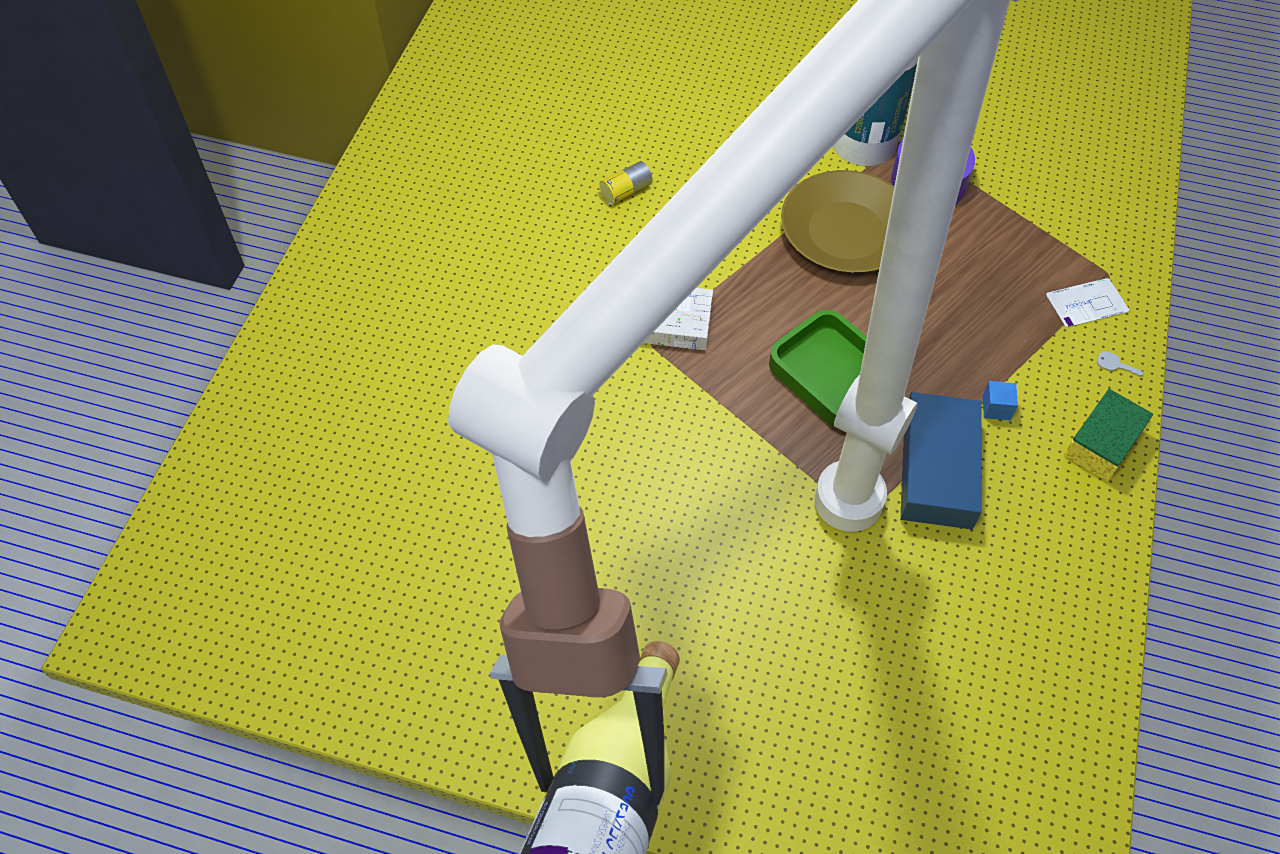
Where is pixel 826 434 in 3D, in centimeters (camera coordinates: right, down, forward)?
(21.1, 0.8, 137.8)

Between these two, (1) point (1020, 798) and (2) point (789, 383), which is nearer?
(1) point (1020, 798)

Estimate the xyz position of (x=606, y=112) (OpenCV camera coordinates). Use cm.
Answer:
(-4.6, -42.7, 165.5)

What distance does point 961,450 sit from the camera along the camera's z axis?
4.335 ft

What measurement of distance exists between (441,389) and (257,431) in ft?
0.692

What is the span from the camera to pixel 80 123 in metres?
2.037

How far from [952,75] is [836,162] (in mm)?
916

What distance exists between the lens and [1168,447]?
7.116ft

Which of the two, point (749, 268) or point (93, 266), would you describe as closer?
point (749, 268)

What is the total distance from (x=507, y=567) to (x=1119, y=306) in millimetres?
804

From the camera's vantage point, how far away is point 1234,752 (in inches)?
73.74

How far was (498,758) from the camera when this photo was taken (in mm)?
1177

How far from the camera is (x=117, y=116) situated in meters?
1.993

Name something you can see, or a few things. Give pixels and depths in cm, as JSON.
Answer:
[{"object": "card", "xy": [1087, 302], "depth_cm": 148.2}, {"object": "box", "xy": [942, 462], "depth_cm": 131.3}]

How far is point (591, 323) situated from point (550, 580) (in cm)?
15.9

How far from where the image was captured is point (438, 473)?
4.423 feet

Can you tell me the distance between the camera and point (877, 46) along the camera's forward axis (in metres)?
0.624

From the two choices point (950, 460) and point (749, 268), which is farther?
point (749, 268)
